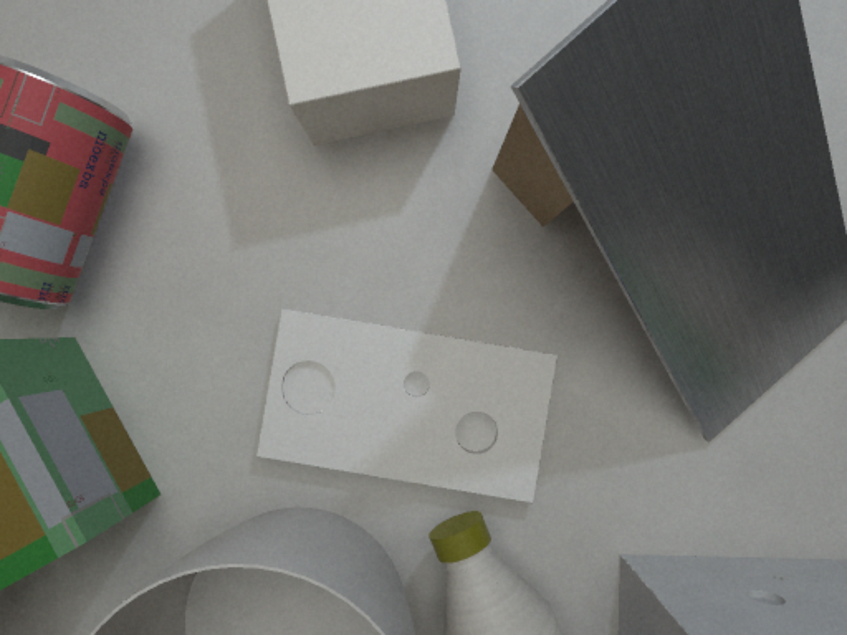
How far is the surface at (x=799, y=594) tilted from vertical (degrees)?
0 degrees
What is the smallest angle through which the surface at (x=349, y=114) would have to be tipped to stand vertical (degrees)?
0 degrees
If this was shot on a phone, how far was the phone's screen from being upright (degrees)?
89 degrees
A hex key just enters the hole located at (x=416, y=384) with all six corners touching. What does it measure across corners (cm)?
1.5 centimetres
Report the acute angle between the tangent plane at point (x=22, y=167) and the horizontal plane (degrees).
29 degrees
